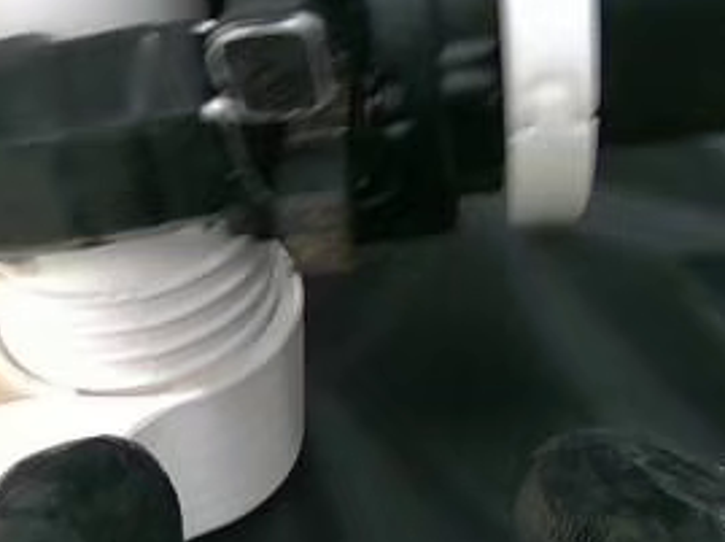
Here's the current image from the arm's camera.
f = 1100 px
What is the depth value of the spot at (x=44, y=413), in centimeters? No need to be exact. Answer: 16 cm
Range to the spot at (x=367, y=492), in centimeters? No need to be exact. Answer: 19 cm
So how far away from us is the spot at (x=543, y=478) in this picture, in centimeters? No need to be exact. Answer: 9 cm
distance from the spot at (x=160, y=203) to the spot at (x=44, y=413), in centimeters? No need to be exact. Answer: 5 cm
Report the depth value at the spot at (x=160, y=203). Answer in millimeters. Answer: 127 mm
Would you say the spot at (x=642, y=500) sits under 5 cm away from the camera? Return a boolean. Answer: false
